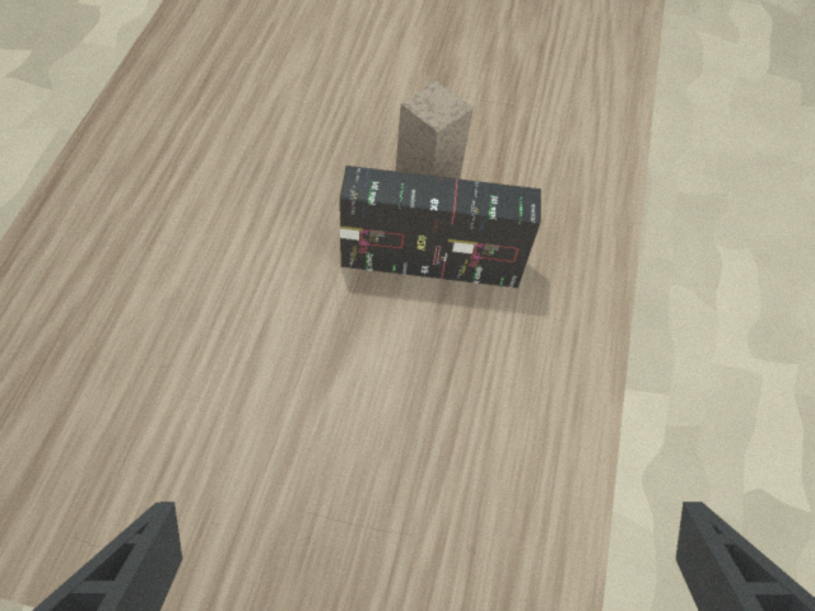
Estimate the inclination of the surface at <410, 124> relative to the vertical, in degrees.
0
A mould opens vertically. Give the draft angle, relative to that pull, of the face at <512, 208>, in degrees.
90
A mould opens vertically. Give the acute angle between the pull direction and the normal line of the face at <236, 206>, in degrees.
0
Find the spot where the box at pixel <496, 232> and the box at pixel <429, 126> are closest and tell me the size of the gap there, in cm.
2.4
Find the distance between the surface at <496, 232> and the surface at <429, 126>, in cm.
7.3
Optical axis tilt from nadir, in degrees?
32
